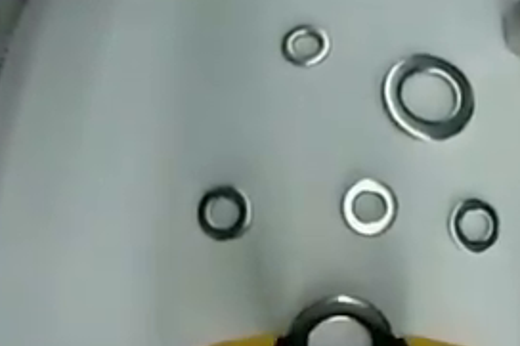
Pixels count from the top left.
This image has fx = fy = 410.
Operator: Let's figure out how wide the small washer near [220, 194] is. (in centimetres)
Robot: 1.9 centimetres.
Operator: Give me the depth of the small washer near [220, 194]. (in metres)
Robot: 0.136 metres.
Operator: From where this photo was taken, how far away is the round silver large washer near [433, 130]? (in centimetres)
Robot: 14.1 centimetres.
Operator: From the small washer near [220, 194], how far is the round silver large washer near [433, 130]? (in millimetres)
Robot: 78 millimetres.
